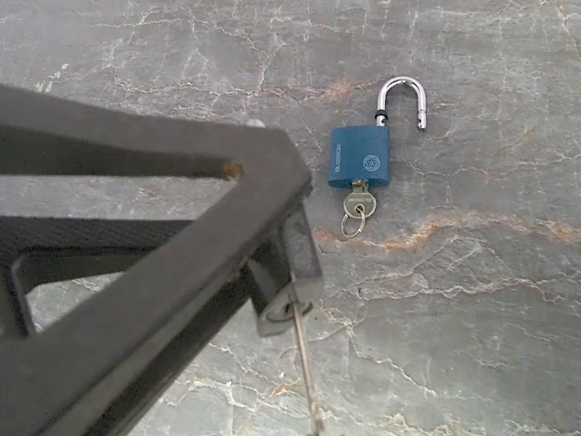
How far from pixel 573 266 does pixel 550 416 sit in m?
0.073

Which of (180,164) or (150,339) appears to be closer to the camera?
(150,339)

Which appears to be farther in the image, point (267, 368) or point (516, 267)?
point (267, 368)

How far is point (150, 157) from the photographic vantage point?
0.295 ft

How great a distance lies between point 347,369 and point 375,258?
0.062 meters

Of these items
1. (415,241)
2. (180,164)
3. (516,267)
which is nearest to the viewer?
(180,164)

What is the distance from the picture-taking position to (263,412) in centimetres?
26.5

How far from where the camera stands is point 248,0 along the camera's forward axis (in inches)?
14.42

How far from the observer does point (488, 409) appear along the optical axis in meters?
0.226

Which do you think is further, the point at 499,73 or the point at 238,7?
the point at 238,7

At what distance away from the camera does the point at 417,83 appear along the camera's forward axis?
28.7cm

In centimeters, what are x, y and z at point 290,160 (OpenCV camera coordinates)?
(0.1, -1.2, 9.9)

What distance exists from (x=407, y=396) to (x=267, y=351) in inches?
3.37

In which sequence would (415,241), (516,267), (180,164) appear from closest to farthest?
1. (180,164)
2. (516,267)
3. (415,241)

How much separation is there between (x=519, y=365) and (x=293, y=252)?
0.186m

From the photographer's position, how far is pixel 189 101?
1.161 ft

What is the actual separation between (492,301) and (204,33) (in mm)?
288

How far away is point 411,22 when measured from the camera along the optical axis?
31.0 centimetres

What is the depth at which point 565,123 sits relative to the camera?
0.255 m

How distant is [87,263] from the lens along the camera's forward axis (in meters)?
0.119

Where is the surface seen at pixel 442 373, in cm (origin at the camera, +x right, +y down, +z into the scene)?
(8.3, 7.8, 23.8)

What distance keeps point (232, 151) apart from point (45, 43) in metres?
0.421

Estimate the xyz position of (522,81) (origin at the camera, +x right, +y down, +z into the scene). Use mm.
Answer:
(146, -80, 270)
